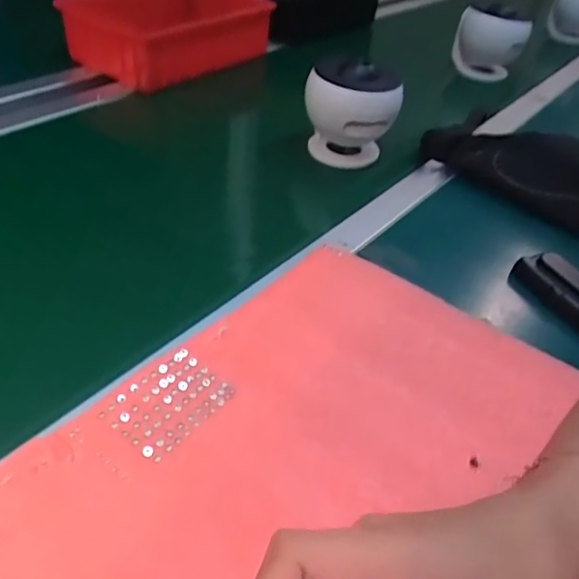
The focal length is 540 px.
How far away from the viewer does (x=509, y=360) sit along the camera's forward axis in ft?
1.44

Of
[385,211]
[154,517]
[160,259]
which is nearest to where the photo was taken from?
[154,517]

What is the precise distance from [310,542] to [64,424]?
236mm

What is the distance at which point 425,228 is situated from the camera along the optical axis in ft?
1.89

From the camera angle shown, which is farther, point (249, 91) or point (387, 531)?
point (249, 91)

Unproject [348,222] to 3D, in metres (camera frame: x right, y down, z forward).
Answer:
(0.060, -0.069, 0.560)

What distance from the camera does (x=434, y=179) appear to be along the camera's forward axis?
66.0cm

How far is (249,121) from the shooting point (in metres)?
0.99

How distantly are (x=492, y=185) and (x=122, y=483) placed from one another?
50.4cm

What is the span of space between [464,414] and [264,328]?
16.9cm

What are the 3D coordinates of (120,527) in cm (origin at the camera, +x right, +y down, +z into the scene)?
(-9.8, 13.8, 31.5)

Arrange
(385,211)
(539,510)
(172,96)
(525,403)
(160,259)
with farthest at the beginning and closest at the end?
(160,259), (172,96), (385,211), (525,403), (539,510)

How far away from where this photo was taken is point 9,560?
29.4 cm

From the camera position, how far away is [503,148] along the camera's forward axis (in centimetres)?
66.2

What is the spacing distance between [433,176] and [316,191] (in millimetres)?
161

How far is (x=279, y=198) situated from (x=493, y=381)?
0.50 m

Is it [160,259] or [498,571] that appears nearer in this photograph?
[498,571]

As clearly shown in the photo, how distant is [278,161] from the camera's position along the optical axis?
0.84 meters

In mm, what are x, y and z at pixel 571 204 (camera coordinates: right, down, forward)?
(313, -94, 603)

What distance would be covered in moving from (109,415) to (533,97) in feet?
2.64

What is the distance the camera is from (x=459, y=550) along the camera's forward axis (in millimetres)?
187

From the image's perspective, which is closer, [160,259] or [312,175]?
[312,175]

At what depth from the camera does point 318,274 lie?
0.48m
